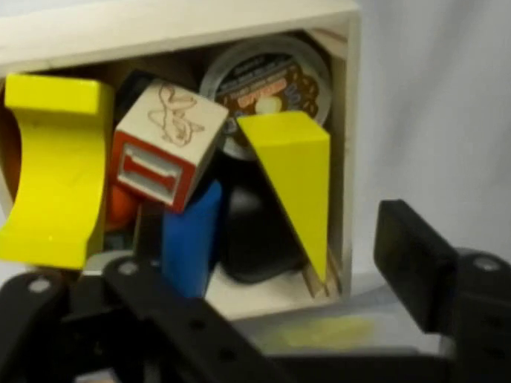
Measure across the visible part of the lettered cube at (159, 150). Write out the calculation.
True size ≈ 4.0 cm
Opposite edges: (138, 194), (190, 91)
Apparent size = √((190 − 138)² + (194 − 91)²) = 115 px
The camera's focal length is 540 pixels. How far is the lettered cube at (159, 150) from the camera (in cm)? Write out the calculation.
Depth = focal length × true size ÷ apparent size = 540 × 4.0 ÷ 115 = 18.8 cm
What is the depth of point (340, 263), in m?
0.23
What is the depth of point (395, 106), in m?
0.26
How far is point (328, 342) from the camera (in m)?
0.33
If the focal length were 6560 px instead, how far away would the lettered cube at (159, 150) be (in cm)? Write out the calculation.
Depth = focal length × true size ÷ apparent size = 6560 × 4.0 ÷ 115 = 228.2 cm
